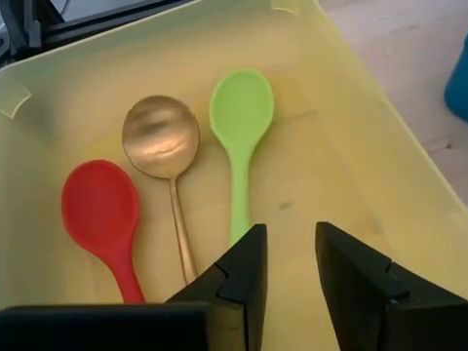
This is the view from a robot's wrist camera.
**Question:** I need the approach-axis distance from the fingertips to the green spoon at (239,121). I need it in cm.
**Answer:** roughly 9.4 cm

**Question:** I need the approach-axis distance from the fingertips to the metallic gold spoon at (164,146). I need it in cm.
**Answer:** roughly 9.3 cm

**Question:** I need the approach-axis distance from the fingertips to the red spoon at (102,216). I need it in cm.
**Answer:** roughly 6.1 cm

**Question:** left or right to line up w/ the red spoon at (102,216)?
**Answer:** left

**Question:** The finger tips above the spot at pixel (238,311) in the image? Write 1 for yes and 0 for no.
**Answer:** 1

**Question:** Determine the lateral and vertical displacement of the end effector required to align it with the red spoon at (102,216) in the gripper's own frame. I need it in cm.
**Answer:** left 9.7 cm, down 2.4 cm

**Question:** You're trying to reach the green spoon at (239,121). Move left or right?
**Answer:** left

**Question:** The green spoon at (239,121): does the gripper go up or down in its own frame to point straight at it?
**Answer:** up

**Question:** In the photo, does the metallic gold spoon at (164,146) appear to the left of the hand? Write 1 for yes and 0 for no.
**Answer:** 1

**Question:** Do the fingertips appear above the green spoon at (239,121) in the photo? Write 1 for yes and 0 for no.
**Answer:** 0

